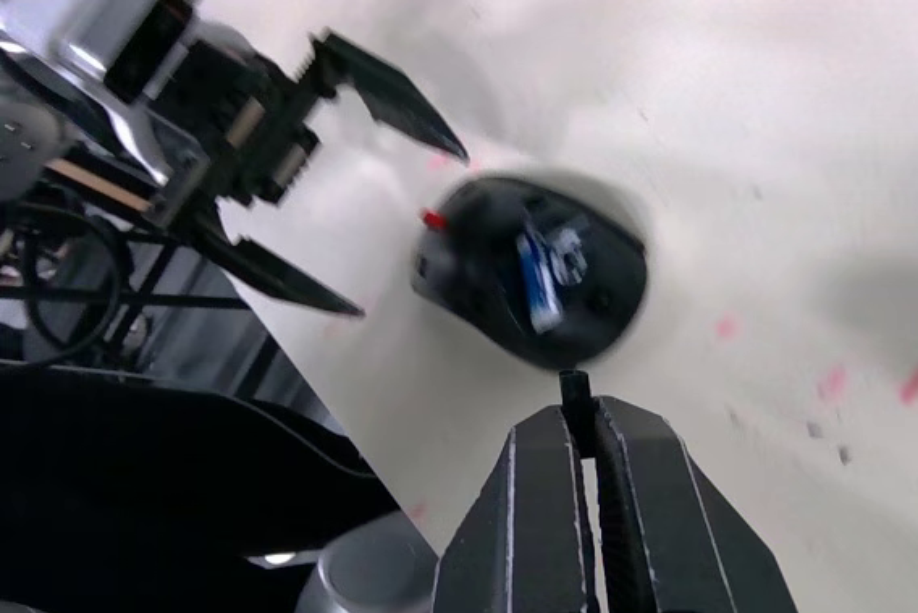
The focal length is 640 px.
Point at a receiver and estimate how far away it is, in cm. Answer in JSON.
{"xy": [572, 385], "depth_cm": 10.2}
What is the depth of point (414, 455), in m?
0.254
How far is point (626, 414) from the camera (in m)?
0.090
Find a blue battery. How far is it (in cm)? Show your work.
Position in the image: (537, 275)
Endpoints: (528, 225), (549, 330)
Size in the image = √((549 − 528)² + (330 − 225)²) = 107 px
Actual size ≈ 3.8 cm
Distance = focal length × actual size ÷ size in the image = 640 × 3.8 ÷ 107 = 22.7 cm
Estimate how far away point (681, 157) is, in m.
0.224
